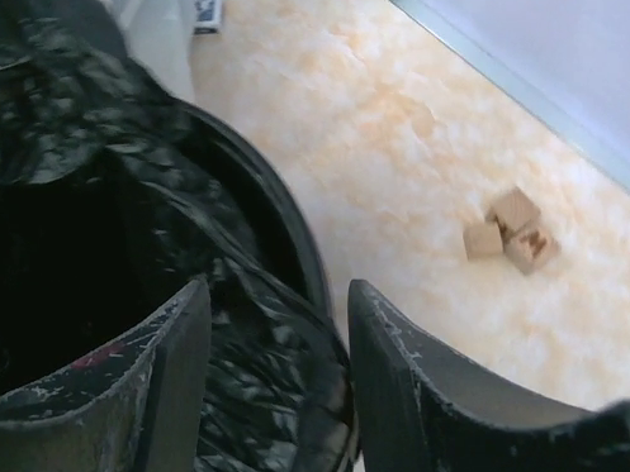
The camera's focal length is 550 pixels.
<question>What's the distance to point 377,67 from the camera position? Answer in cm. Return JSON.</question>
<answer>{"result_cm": 55.6}</answer>
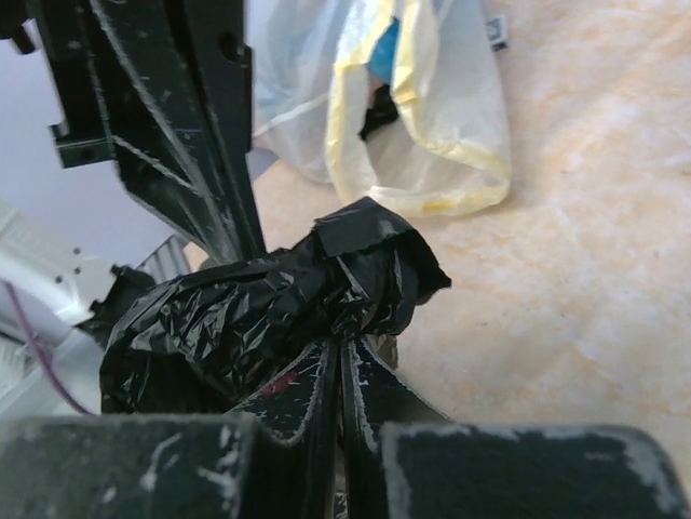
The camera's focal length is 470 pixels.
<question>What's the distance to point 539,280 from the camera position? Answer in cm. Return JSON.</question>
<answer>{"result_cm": 39.9}</answer>
